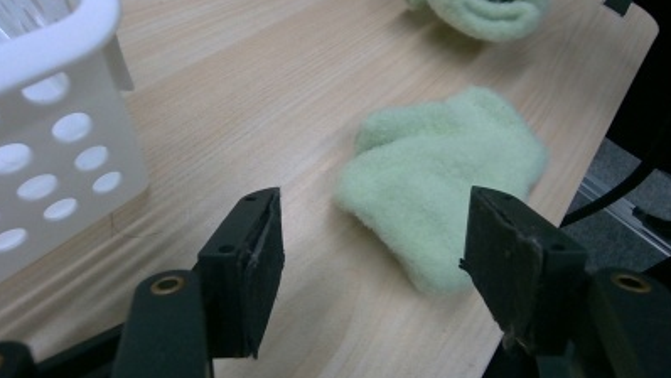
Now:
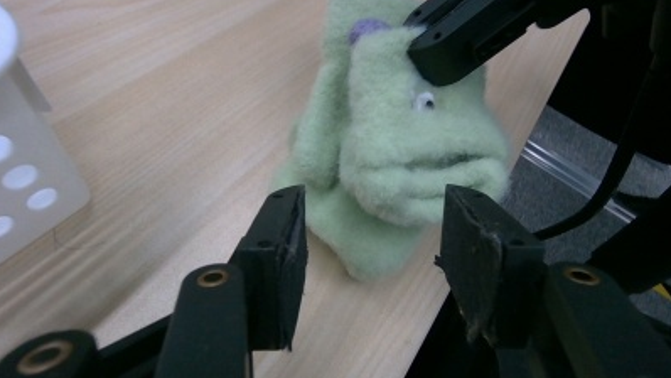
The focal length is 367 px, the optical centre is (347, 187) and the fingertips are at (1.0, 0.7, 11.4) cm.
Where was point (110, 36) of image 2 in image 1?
[172, 16]
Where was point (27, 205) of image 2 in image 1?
[93, 187]
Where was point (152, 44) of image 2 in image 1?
[213, 28]
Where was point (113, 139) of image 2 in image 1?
[172, 123]
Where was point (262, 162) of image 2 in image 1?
[323, 159]
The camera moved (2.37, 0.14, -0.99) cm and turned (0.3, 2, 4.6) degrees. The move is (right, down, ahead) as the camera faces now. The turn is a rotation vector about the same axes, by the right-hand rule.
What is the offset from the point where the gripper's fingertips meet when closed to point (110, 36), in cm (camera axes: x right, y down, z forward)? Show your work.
In image 1: (172, 16)
Lens distortion: small
With the camera's turn undone = (172, 16) rotated by (-0.3, -2, -4.6) degrees = (143, 31)
Parallax in x = 143 - 110 = 33 px
Pixels from centre = 143 - 347 = -204 px
Depth = (focal length × move right - pixels from centre × move ahead) / parallax = (367 × 2.37 - (-204) × (-0.99)) / 33 = (869.79 - 201.96) / 33 = 667.83 / 33 = 20.2 cm
Right of the camera ≈ -13.2 cm
Down from the camera ≈ -8.4 cm
Offset = (right, down, depth) - fingertips = (-13.2, -8.4, 20.2) - (1.0, 0.7, 11.4) = (-14.2, -9.1, 8.8) cm
Between the fingers? no
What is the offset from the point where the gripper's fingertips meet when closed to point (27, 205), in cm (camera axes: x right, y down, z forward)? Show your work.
In image 1: (93, 187)
Lens distortion: small
With the camera's turn undone = (93, 187) rotated by (-0.3, -2, -4.6) degrees = (74, 210)
Parallax in x = 74 - 27 = 47 px
Pixels from centre = 74 - 347 = -273 px
Depth = (focal length × move right - pixels from centre × move ahead) / parallax = (367 × 2.37 - (-273) × (-0.99)) / 47 = (869.79 - 270.27) / 47 = 599.52 / 47 = 12.8 cm
Right of the camera = (x - centre x) × depth / focal length = (27 - 347) × 12.8 / 367 = -11.2 cm
Down from the camera = (y - centre y) × depth / focal length = (205 - 187) × 12.8 / 367 = 0.6 cm
Offset = (right, down, depth) - fingertips = (-11.2, 0.6, 12.8) - (1.0, 0.7, 11.4) = (-12.2, -0.1, 1.4) cm
Between the fingers? no
